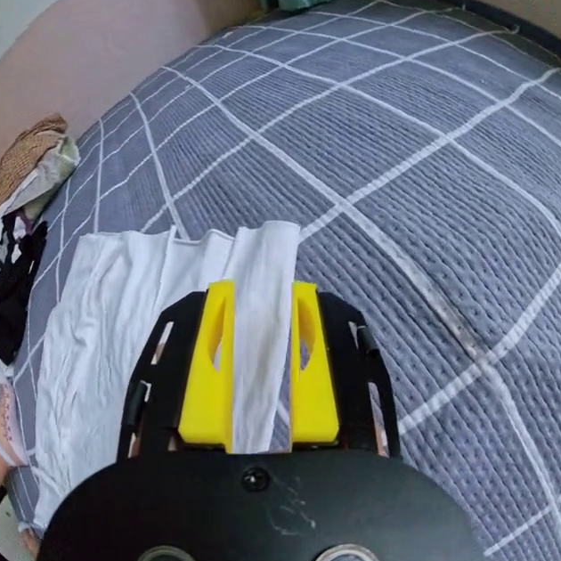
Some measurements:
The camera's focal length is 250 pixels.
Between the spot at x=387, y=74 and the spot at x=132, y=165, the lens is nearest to the spot at x=387, y=74.
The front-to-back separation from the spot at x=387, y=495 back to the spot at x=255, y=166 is 28.9 cm.
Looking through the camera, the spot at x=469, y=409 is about 15.4 cm away.
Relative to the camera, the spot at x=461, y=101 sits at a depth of 25.9 cm.
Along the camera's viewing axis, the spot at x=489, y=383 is 15.5 cm out.
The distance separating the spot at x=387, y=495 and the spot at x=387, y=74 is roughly 52.2 cm.
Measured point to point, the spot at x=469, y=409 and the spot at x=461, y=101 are 40.6 cm apart.
